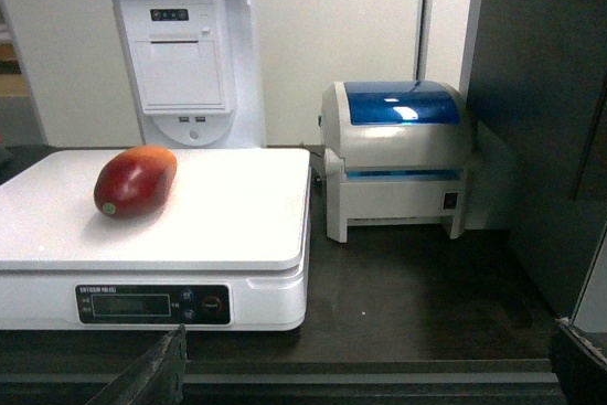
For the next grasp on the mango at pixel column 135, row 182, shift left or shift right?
In the photo, the mango at pixel column 135, row 182 is found to the left of the gripper.

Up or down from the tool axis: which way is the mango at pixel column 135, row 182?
To aim directly at the mango at pixel column 135, row 182, the end effector must shift, in its own frame, down.

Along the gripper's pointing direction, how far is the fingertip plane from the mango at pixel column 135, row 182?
Moving straight along its axis, the tool tip reaches the level of the mango at pixel column 135, row 182 after 0.292 m.

